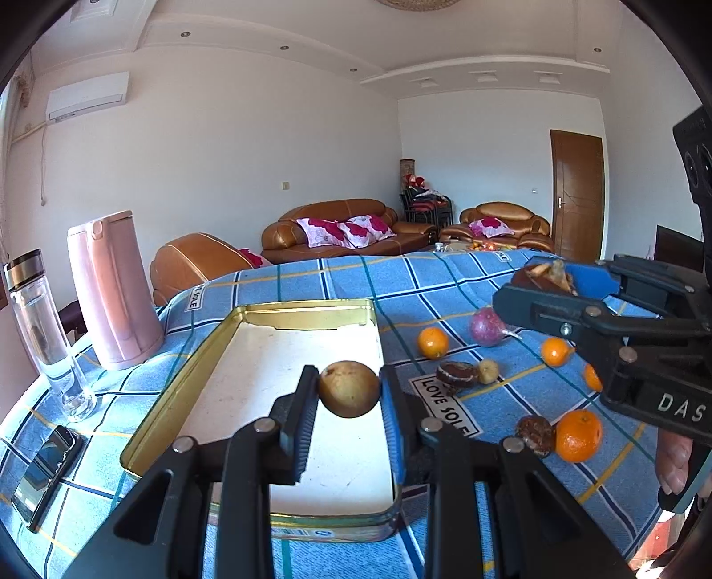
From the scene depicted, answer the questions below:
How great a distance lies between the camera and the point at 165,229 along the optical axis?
1899mm

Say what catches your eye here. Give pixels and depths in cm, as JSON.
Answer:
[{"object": "small tan-brown fruit", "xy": [349, 388], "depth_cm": 10.2}, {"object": "blue checked cloth", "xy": [445, 276], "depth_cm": 46.6}, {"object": "gold tin", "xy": [249, 314], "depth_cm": 37.1}, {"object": "purple fruit", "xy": [487, 327], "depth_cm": 29.5}]

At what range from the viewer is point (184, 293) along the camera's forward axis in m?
0.45

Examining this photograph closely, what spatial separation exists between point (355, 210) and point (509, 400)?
3.22 meters

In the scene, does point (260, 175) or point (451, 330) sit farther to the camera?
point (260, 175)

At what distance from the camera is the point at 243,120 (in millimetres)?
2125

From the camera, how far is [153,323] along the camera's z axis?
0.36 m

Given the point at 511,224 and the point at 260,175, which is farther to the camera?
the point at 511,224

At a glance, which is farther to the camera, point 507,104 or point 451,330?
point 507,104

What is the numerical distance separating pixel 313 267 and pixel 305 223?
2213 mm

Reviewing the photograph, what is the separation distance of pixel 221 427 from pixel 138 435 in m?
0.08

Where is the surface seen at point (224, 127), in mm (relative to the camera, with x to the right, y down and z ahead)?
(-1194, -1700, 2009)

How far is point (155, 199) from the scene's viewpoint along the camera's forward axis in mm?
1752

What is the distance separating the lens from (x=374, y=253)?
255.6 centimetres

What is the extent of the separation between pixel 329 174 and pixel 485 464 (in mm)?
3517

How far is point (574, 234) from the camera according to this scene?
2.89m

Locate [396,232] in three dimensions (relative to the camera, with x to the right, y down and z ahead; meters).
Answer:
(0.612, -0.923, 3.355)

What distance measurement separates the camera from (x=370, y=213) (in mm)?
3330
